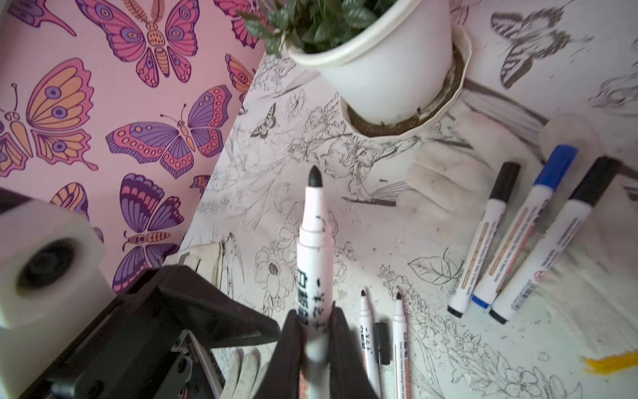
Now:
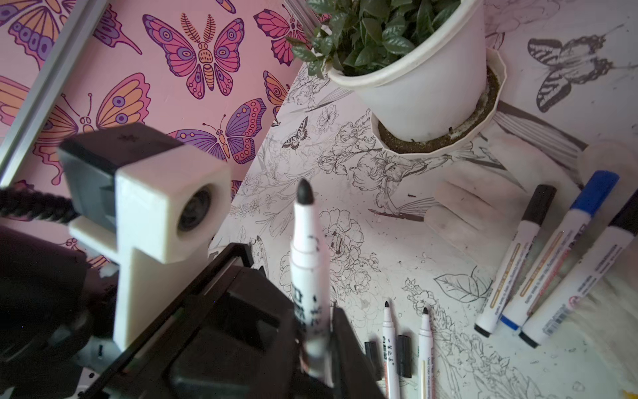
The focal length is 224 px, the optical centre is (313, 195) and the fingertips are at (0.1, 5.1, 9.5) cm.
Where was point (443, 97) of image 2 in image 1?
[410, 75]
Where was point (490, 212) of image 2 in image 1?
[459, 192]
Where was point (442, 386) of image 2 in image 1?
[419, 369]
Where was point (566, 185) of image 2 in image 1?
[530, 161]
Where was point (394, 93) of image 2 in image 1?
[359, 72]
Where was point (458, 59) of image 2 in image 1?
[422, 33]
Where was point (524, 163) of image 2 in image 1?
[490, 141]
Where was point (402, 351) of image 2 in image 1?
[380, 338]
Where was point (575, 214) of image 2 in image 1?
[538, 190]
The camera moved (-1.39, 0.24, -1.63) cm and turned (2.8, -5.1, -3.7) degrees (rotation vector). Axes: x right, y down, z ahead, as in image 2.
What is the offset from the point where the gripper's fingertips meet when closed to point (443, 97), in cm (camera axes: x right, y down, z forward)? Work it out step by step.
Match in image 1: (410, 75)
Lens distortion: small
Corrected for the turn = (410, 75) rotated by (-2.8, 5.1, 3.7) degrees = (439, 91)
Parallax in y = 91 − 97 = -6 px, too small to triangulate
Depth by eye ≈ 23.6 cm
Right of the camera ≈ 13.8 cm
Down from the camera ≈ -9.6 cm
From the fingertips = (right, down, depth) − fingertips = (13.8, -9.6, 23.6) − (0.1, 5.1, 9.5) = (13.7, -14.7, 14.1) cm
Between the fingers? no
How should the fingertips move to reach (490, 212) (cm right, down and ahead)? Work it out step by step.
Match in image 1: (459, 192)
Lens distortion: small
Corrected for the turn = (459, 192) rotated by (-2.8, 5.1, 3.7) degrees = (489, 214)
Parallax in y = 214 − 212 = 2 px, too small to triangulate
Depth by eye ≈ 22.9 cm
Right of the camera = (x − centre x) × depth / focal length = (490 − 313) × 22.9 / 224 = 18.1 cm
Down from the camera = (y − centre y) × depth / focal length = (212 − 195) × 22.9 / 224 = 1.7 cm
From the fingertips = (right, down, depth) − fingertips = (18.1, 1.7, 22.9) − (0.1, 5.1, 9.5) = (18.0, -3.4, 13.4) cm
Between the fingers? no
